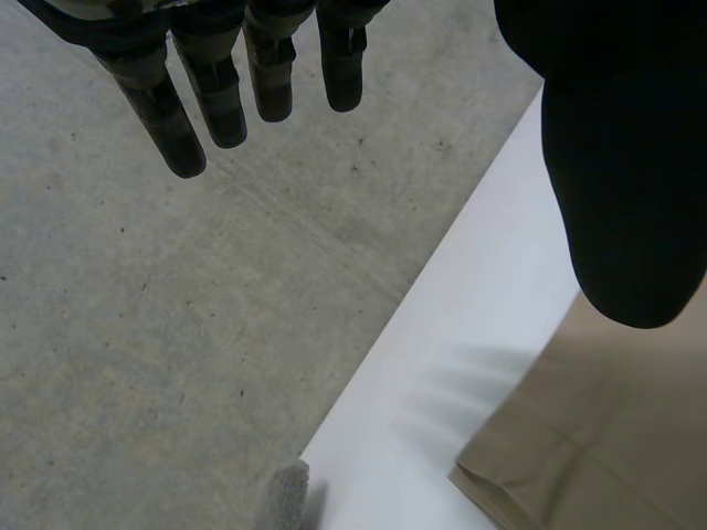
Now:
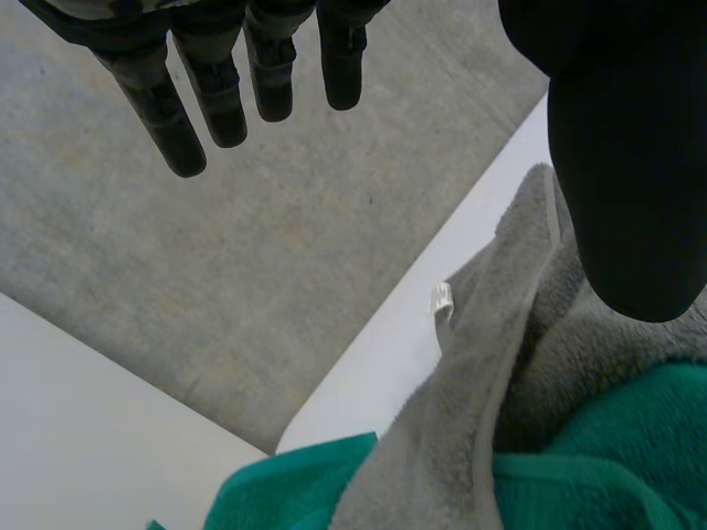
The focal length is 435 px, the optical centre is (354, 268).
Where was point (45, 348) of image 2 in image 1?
out of view
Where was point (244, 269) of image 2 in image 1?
[82, 495]
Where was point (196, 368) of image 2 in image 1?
out of view
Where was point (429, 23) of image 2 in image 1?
[297, 201]
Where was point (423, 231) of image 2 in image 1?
[307, 420]
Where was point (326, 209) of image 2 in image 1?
[188, 408]
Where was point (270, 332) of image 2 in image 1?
out of view
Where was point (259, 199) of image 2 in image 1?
[103, 405]
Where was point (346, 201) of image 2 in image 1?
[212, 396]
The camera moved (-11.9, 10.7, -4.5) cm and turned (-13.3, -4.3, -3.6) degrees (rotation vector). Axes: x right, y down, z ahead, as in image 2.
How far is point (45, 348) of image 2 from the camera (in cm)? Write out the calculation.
Same point in image 1: out of view, so can't triangulate
Estimated depth ≈ 46.8 cm
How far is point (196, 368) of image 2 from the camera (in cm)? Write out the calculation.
Same point in image 1: out of view, so can't triangulate
Estimated depth ≈ 56.2 cm
